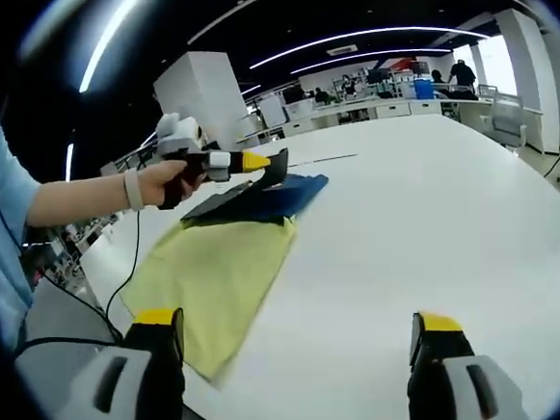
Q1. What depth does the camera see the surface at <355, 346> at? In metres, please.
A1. About 0.119 metres from the camera.

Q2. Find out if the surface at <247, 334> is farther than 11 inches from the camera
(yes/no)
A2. No

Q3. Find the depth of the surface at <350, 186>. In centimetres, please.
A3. Roughly 34.8 centimetres.

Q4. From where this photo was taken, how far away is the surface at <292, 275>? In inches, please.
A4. Roughly 8.4 inches.

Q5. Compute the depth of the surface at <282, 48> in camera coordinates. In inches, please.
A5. The camera is 140.5 inches from the surface at <282, 48>.

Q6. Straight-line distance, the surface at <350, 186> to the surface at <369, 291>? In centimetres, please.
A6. Roughly 22.8 centimetres in a straight line.

